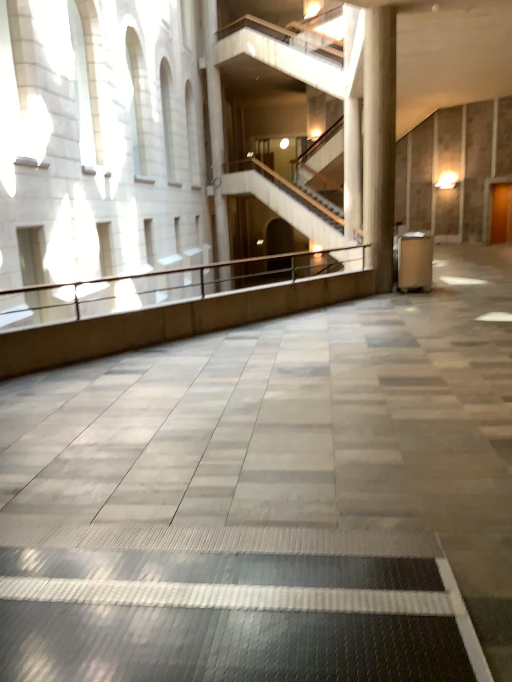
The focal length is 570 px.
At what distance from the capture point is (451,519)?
9.84 ft

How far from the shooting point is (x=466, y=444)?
3.92 meters

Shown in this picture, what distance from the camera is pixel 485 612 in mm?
2336

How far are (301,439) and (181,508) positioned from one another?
1.22 m

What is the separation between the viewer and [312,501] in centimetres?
327

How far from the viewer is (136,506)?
329 centimetres

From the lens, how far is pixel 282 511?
3162 mm

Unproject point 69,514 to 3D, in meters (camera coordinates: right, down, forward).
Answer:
(-1.05, 1.02, 3.22)

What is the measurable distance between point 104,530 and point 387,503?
5.10 feet

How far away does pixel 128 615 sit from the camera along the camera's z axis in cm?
235

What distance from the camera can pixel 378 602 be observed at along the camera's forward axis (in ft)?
7.59

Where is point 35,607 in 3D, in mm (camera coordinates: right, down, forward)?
(-918, 1143, 2375)

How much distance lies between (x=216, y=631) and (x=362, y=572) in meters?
0.74

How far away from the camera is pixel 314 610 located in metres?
2.30

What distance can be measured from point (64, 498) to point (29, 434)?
4.21 feet

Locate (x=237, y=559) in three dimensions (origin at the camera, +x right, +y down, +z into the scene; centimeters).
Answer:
(-8, 108, 273)
